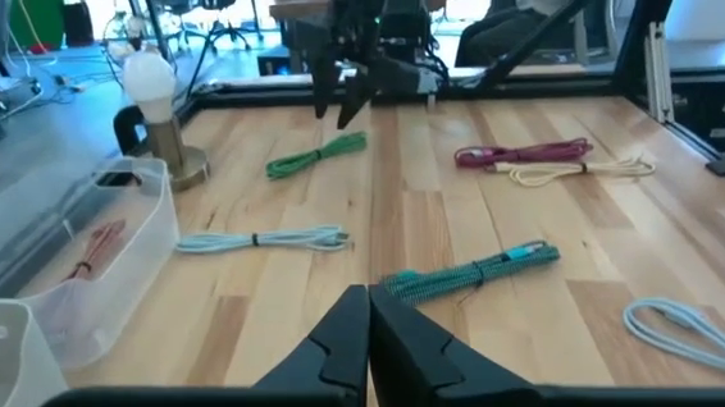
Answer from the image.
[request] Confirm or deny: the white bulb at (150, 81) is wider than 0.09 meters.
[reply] no
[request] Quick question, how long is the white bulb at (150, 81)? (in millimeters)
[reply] 76 millimeters end to end.
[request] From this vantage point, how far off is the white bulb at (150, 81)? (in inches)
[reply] The camera is 18.1 inches from the white bulb at (150, 81).
